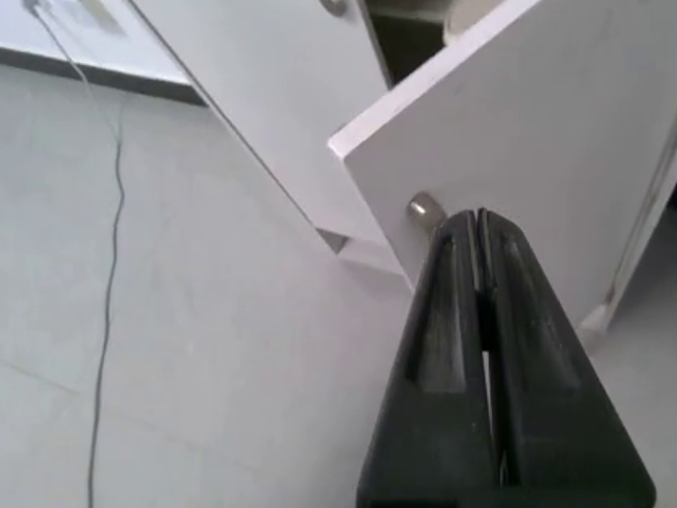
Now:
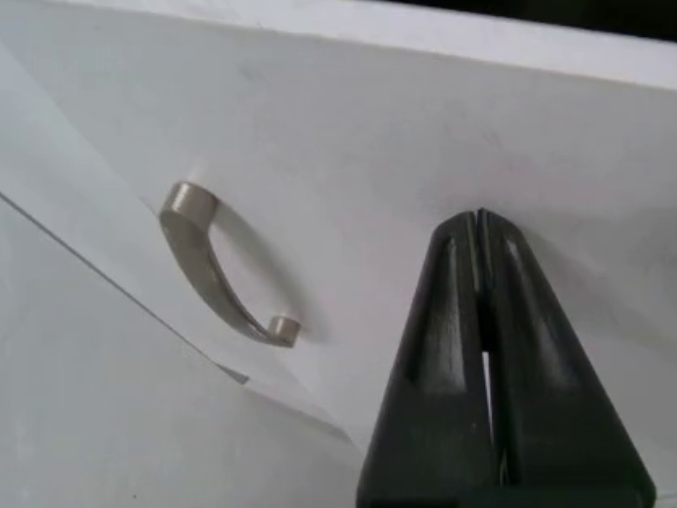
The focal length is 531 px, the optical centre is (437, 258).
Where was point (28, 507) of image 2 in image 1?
[198, 345]
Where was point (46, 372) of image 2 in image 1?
[195, 254]
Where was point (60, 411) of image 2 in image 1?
[210, 280]
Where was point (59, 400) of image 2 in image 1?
[208, 272]
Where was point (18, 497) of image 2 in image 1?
[191, 339]
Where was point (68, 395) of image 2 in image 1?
[214, 268]
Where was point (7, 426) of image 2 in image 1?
[174, 293]
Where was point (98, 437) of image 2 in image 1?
[239, 295]
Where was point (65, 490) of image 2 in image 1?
[222, 333]
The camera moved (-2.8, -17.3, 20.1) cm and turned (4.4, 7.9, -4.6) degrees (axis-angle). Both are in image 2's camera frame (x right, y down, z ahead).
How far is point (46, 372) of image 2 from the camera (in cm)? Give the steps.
Same point in image 1: (195, 254)
Lens distortion: small
Corrected for the turn = (195, 254) rotated by (-4.4, -7.9, 4.6) degrees = (99, 272)
Disparity in y = 272 - 372 = -100 px
Pixels from centre = 272 - 258 = 14 px
Depth = (focal length × move down - pixels from centre × move ahead) / disparity = (531 × (-17.3) - 14 × 20.1) / (-100) = (-9186.3 - 281.4) / (-100) = -9467.7 / (-100) = 94.7 cm
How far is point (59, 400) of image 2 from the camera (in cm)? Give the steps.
Same point in image 1: (208, 272)
Lens distortion: small
Corrected for the turn = (208, 272) rotated by (-4.4, -7.9, 4.6) degrees = (112, 293)
Disparity in y = 293 - 400 = -107 px
Pixels from centre = 293 - 258 = 35 px
Depth = (focal length × move down - pixels from centre × move ahead) / disparity = (531 × (-17.3) - 35 × 20.1) / (-107) = (-9186.3 - 703.5) / (-107) = -9889.8 / (-107) = 92.4 cm
